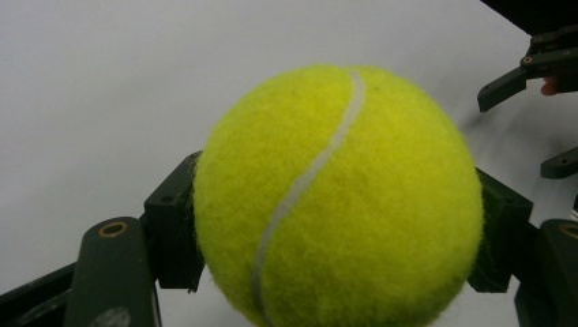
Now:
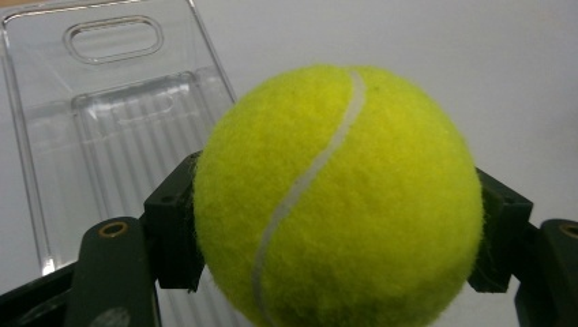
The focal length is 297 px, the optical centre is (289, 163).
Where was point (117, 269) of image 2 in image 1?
on the gripper
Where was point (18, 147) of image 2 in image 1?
out of view
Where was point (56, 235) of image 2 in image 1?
out of view
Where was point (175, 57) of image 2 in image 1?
out of view
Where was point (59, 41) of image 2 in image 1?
out of view
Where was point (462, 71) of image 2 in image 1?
[267, 54]
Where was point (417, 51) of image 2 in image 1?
[207, 44]
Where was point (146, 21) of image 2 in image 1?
out of view
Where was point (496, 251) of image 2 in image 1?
on the gripper
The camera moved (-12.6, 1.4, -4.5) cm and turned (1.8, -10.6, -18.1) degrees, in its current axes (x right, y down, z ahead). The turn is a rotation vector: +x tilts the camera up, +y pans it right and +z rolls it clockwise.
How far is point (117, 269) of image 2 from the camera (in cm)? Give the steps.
Match in image 1: it moves with the camera, so can't triangulate
Estimated depth ≈ 5.7 cm
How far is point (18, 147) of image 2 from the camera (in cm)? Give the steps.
Match in image 1: out of view, so can't triangulate
Estimated depth ≈ 20.8 cm
